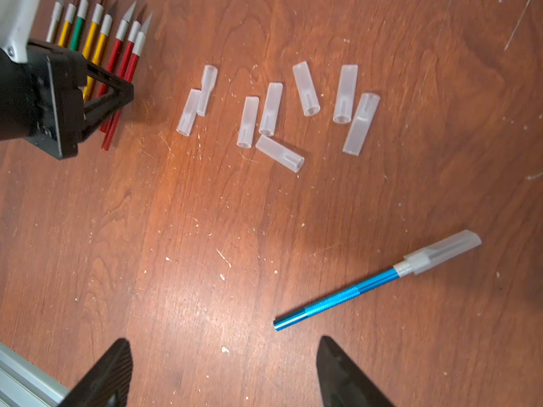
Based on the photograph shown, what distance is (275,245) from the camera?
220mm

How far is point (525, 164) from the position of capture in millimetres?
197

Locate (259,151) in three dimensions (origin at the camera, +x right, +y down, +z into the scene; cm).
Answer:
(-1.2, -4.2, 22.8)

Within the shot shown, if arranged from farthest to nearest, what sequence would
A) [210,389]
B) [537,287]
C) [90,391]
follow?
[210,389] > [537,287] > [90,391]

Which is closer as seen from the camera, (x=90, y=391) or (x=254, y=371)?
(x=90, y=391)

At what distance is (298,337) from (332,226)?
0.276 ft

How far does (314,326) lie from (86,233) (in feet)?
0.794

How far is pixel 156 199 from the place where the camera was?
0.242 m

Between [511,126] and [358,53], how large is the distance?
108 mm

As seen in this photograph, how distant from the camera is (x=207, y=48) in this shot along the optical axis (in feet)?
0.803

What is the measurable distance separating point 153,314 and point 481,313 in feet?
0.813

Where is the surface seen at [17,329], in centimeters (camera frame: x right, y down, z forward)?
(-30.0, 14.1, 26.5)

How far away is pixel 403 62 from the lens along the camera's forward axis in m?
0.214

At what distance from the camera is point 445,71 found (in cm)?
20.9

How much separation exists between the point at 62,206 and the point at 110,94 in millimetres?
134

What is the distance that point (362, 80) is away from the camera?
0.715 ft

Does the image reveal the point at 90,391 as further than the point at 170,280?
No

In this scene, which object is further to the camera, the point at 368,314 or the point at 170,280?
the point at 170,280

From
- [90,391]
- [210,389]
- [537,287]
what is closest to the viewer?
[90,391]

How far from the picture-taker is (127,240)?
0.805ft

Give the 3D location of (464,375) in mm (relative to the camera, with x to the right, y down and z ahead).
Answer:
(120, 102, 193)

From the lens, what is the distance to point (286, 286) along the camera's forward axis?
0.216 meters

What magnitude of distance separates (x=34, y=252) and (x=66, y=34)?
246 millimetres
